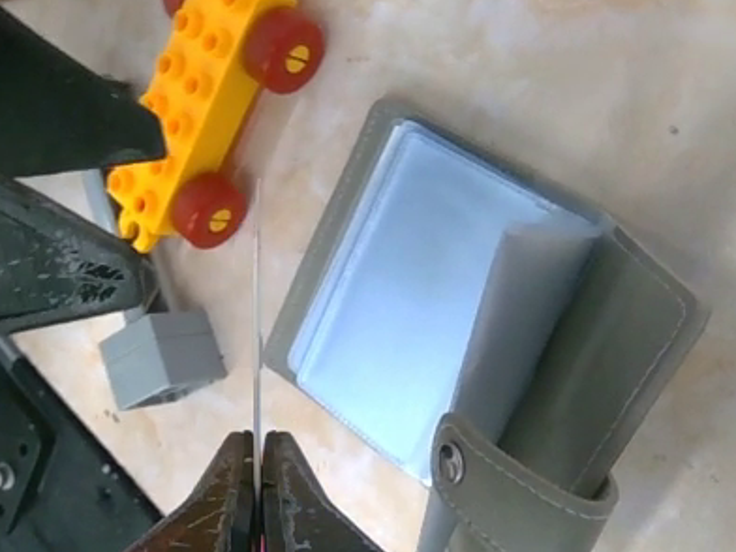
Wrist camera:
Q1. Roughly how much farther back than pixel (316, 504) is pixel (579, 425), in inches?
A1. ~3.3 inches

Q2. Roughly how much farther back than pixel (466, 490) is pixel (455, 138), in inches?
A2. ~3.1 inches

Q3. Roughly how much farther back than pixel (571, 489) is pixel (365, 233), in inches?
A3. ~3.7 inches

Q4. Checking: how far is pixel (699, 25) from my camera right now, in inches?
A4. ~8.9 inches

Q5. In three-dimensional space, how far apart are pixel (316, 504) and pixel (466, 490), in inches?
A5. ~3.4 inches

